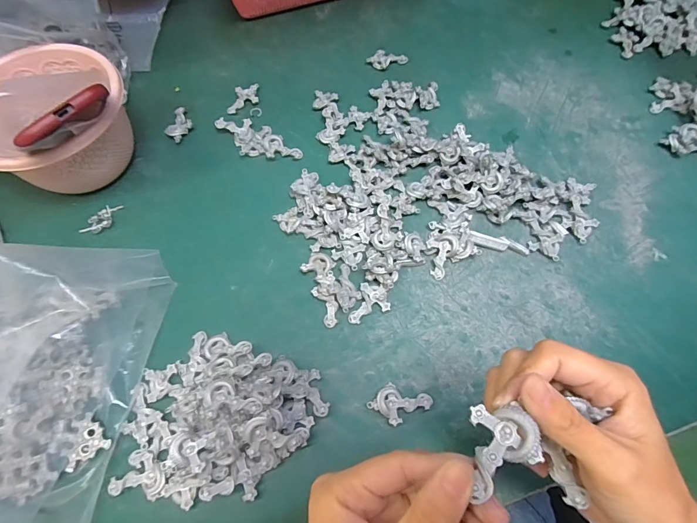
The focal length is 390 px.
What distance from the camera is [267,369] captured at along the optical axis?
334 millimetres

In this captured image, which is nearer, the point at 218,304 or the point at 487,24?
the point at 218,304

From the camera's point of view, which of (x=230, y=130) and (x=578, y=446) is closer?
(x=578, y=446)

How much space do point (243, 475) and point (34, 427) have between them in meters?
0.164

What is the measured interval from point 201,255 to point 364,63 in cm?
32.2

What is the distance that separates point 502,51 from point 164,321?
0.522 metres

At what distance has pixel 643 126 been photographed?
1.485ft

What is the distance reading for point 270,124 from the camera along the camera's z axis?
46.3 centimetres

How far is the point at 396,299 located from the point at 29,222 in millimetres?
385

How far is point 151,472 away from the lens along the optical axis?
1.001 ft

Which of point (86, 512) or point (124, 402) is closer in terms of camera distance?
point (86, 512)

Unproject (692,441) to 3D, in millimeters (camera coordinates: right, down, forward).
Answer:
(846, 442, 963)

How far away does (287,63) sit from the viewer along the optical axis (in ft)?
1.678

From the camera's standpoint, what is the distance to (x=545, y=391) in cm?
17.8

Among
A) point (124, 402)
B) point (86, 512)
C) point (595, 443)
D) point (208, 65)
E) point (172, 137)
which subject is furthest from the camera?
point (208, 65)

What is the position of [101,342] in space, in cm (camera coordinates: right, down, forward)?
(-22.3, 7.3, 35.3)

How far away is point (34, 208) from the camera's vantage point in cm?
41.4

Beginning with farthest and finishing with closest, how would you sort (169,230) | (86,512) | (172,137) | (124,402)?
(172,137) > (169,230) > (124,402) > (86,512)

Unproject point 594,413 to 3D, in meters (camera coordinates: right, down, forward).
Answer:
(0.119, 0.074, 0.190)

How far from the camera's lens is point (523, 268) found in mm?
377

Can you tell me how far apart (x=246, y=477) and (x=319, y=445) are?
60 millimetres

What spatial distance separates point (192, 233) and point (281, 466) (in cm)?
23.6

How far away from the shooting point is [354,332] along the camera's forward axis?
0.356 m
